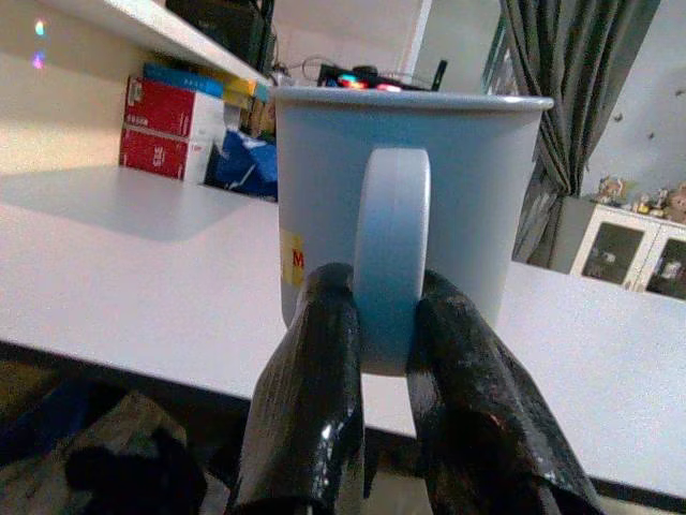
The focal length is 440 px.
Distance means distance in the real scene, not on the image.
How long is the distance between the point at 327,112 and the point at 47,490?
0.80 m

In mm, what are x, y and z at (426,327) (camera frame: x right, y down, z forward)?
(14, 13, 74)

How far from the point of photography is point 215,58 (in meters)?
0.91

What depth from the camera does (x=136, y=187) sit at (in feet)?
2.64

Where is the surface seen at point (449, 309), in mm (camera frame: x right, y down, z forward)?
(18, 10, 76)

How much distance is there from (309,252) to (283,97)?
43 millimetres

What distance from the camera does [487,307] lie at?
13.3 centimetres

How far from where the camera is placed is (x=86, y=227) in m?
0.52

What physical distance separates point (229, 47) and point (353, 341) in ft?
4.19

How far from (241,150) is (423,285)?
3.423ft

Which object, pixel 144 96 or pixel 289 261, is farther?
pixel 144 96

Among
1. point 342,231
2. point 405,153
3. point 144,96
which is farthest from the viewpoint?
point 144,96

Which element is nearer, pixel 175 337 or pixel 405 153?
pixel 405 153

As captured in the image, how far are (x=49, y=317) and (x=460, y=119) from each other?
0.33m

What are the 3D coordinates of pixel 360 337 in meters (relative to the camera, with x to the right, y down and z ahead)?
(0.003, 0.016, 0.083)

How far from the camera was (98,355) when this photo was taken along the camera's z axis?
281 mm

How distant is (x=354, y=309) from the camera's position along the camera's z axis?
79 millimetres

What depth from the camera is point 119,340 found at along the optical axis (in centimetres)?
30.4

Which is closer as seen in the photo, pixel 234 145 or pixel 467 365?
pixel 467 365

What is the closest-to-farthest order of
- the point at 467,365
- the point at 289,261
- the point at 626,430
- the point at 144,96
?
1. the point at 467,365
2. the point at 289,261
3. the point at 626,430
4. the point at 144,96

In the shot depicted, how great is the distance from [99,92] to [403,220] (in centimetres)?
98.1

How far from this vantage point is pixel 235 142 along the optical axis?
106.8 cm

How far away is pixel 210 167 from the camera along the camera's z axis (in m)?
1.13
